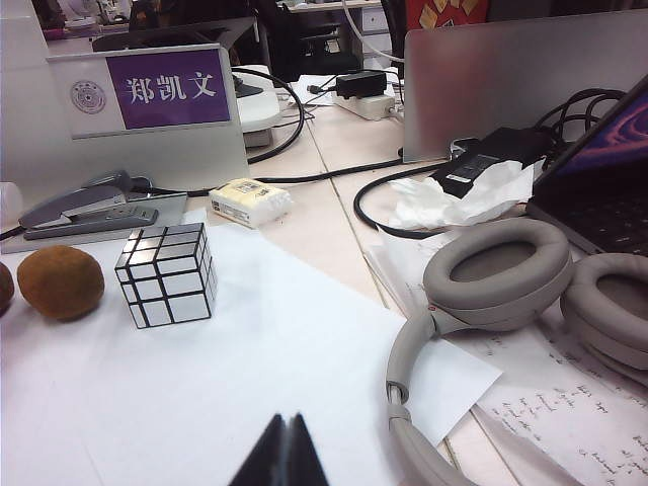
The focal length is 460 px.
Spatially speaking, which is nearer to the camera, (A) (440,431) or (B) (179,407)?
(A) (440,431)

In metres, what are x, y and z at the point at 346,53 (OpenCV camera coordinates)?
(0.129, -1.444, 3.539)

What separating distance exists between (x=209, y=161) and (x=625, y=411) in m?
0.484

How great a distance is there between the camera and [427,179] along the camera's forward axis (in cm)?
49.2

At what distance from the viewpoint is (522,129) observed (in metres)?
0.606

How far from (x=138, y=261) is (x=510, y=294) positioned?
0.833 ft

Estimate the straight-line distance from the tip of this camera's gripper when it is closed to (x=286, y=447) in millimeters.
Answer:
181

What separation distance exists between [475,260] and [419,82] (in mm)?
319

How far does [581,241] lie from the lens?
379 mm

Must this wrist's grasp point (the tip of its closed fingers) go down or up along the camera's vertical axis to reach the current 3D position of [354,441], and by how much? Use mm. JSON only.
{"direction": "down", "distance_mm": 75}

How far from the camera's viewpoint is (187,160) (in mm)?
565

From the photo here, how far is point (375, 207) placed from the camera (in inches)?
20.35

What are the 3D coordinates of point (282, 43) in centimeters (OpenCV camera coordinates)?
(-32.4, -137.3, 319.5)

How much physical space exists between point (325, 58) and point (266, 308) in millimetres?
3343

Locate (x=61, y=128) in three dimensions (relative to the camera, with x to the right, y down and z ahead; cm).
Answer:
(-30.6, -12.9, 52.7)

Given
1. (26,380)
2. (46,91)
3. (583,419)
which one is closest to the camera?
(583,419)

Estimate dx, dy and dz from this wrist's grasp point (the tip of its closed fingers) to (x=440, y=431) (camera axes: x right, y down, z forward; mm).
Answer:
(71, 69, 162)

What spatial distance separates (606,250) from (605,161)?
9.5cm

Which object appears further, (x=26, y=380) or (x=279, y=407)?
(x=26, y=380)

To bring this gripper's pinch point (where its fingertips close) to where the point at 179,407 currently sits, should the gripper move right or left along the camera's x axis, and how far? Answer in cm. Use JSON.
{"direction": "left", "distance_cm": 8.5}

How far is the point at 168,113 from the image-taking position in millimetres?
534

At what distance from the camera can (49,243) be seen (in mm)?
486

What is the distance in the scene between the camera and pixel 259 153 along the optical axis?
708mm

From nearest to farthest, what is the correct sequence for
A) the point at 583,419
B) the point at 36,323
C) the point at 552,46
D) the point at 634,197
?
the point at 583,419
the point at 36,323
the point at 634,197
the point at 552,46

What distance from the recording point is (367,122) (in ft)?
2.654

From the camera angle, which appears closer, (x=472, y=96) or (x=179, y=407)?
(x=179, y=407)

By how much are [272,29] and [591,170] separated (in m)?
3.104
